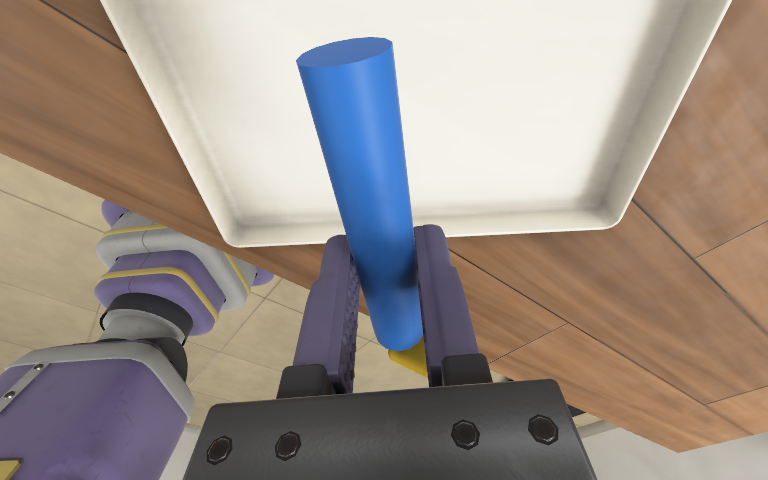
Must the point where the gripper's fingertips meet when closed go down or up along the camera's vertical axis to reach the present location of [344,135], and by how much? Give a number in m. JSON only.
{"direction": "up", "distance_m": 0.027}

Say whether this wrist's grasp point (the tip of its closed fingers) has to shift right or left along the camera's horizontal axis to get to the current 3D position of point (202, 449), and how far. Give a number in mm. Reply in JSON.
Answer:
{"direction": "left", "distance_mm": 34}

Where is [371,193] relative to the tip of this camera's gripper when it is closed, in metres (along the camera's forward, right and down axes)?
(-0.040, -0.004, -0.015)

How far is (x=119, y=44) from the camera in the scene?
20.4 centimetres

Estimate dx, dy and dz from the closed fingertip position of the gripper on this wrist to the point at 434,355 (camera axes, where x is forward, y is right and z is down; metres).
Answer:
(-0.047, 0.011, 0.025)

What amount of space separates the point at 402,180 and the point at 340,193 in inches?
0.68

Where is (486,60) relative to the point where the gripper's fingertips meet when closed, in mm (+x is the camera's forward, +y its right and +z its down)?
(76, 60, -109)

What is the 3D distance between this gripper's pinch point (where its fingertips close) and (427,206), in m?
0.16

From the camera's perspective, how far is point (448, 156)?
24.9cm

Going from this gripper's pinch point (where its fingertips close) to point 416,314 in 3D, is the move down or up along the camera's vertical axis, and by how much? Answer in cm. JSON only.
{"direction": "down", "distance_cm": 2.6}

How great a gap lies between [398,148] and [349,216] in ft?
0.08

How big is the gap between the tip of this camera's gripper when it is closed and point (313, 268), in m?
0.22

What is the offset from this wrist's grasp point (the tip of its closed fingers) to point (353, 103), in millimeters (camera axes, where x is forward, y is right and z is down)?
(-56, -7, -32)

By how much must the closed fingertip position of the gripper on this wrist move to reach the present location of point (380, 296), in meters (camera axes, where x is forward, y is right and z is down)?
(-0.011, -0.002, 0.017)

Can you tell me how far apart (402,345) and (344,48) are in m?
0.11

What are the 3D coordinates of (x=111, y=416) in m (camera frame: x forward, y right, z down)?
(0.363, -0.286, 0.185)

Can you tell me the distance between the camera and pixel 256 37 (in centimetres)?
19.8

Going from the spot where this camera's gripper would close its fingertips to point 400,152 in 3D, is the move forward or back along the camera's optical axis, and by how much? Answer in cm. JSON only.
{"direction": "back", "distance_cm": 4.1}

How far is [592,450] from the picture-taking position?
2.53m

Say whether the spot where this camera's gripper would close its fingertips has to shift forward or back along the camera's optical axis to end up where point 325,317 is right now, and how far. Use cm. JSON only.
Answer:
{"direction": "back", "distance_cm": 3.4}
